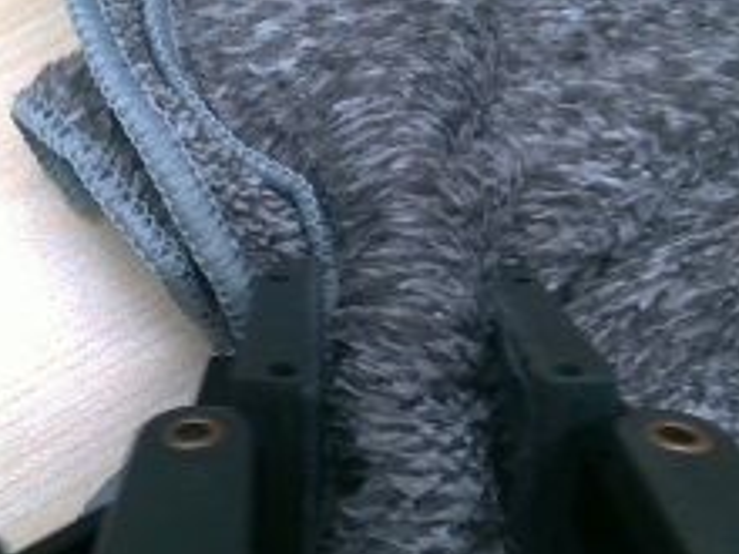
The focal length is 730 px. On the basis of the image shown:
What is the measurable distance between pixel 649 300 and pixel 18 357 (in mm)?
97

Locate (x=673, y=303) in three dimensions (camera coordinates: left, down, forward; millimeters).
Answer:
(-44, 4, 108)

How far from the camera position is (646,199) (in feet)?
0.38

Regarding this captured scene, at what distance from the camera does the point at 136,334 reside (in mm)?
114

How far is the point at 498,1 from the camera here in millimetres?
134

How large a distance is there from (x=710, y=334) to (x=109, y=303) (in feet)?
0.30

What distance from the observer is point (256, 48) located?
114 millimetres

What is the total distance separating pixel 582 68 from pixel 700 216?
0.107ft

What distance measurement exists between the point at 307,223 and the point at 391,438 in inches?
1.26

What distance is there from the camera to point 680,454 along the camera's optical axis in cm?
6.8

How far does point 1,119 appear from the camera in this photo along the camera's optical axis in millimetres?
130

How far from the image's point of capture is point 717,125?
12.7 centimetres

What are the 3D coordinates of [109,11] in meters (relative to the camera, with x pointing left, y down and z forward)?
(0.039, -0.039, 0.106)

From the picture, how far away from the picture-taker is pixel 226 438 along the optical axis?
67mm

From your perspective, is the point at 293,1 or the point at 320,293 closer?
the point at 320,293

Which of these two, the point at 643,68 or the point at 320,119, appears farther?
the point at 643,68

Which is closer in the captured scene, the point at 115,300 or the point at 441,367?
the point at 441,367
